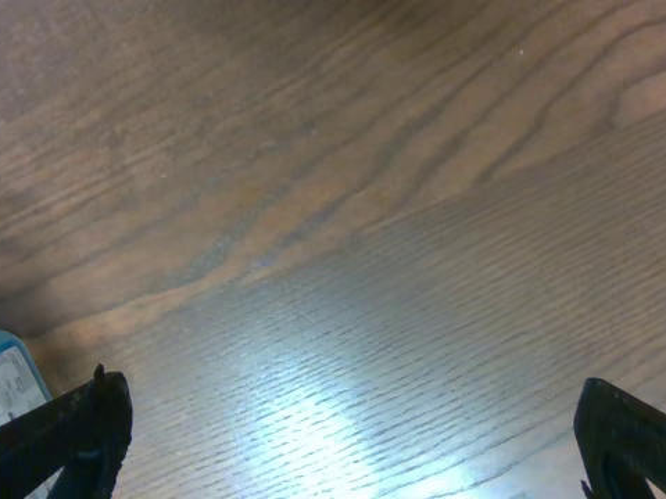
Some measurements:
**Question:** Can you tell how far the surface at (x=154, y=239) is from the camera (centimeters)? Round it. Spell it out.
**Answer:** Twenty-six centimetres.

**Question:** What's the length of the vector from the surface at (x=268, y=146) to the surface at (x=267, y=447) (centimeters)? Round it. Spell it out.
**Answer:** Eighteen centimetres.

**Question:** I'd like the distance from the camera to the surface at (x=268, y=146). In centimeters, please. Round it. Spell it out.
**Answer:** Twenty-four centimetres.

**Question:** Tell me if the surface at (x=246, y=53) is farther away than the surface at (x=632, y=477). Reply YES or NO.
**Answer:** YES.

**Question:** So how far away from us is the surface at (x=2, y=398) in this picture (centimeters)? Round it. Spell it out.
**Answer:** Twenty-four centimetres.

